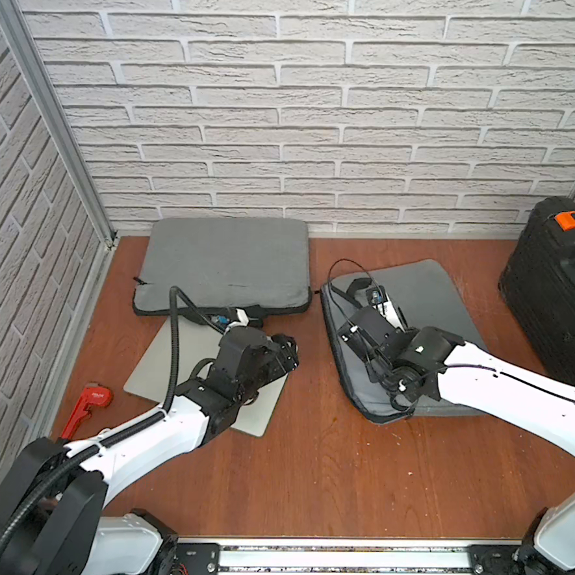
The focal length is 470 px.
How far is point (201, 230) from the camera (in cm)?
122.2
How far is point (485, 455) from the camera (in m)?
0.883
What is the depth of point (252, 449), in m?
0.884
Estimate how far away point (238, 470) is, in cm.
85.8
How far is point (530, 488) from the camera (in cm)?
83.6
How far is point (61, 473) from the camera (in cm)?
43.2
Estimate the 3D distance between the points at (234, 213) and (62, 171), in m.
0.402
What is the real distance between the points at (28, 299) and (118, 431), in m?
0.559
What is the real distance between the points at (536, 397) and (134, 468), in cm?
43.4
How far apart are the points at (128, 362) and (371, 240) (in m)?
0.658
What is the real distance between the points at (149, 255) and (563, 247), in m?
0.904
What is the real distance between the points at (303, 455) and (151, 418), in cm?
41.0
